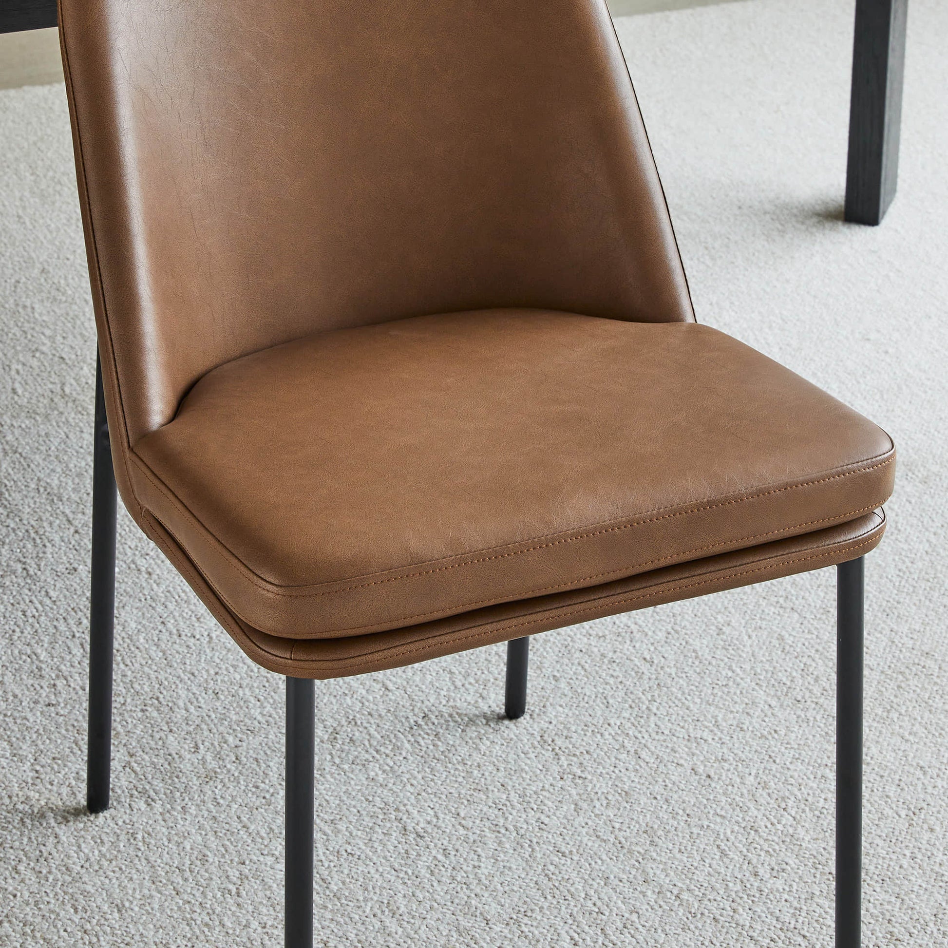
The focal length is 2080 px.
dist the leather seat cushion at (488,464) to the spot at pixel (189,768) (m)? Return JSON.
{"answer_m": 0.58}
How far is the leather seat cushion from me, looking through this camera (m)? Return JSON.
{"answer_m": 1.48}
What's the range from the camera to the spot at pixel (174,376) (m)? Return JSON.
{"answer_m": 1.60}
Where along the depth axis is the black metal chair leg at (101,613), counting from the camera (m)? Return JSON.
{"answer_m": 1.75}
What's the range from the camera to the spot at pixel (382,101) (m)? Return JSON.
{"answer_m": 1.71}
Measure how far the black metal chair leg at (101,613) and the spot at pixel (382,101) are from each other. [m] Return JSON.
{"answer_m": 0.49}
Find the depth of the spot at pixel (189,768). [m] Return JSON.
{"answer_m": 1.91}
